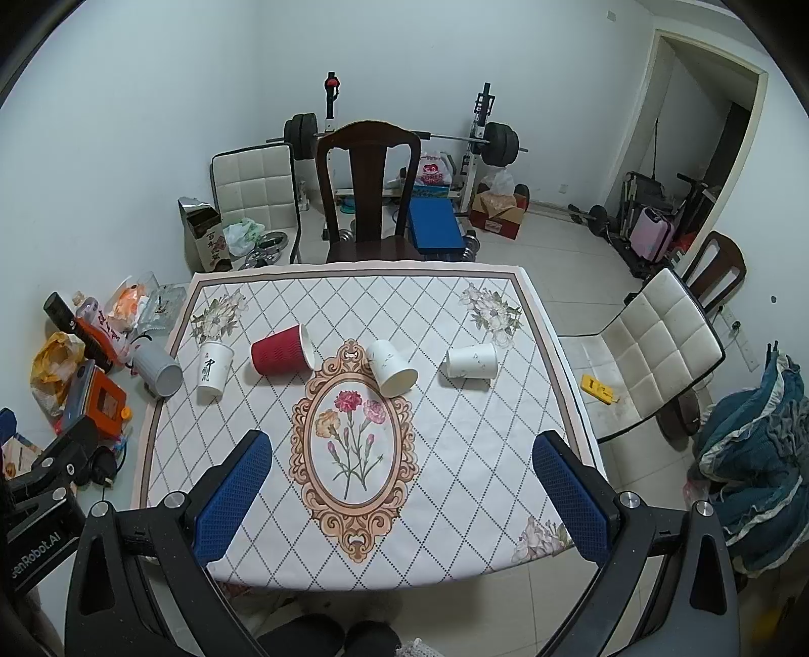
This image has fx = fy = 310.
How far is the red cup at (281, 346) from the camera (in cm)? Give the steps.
Actual size ≈ 7.2 cm
Endpoints: (279, 332), (285, 373)
Size in pixels = sqrt((285 - 279)^2 + (373 - 332)^2) = 41 px
Distance from the camera = focal length * actual size / size in pixels = 310 * 7.2 / 41 = 54.4 cm
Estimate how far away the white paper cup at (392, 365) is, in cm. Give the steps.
Actual size ≈ 10.1 cm
Endpoints: (382, 340), (403, 393)
Size in pixels = sqrt((403 - 382)^2 + (393 - 340)^2) = 57 px
Distance from the camera = focal length * actual size / size in pixels = 310 * 10.1 / 57 = 54.9 cm
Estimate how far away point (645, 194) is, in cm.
197.6
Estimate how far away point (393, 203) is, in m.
2.255
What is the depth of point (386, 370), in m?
0.512
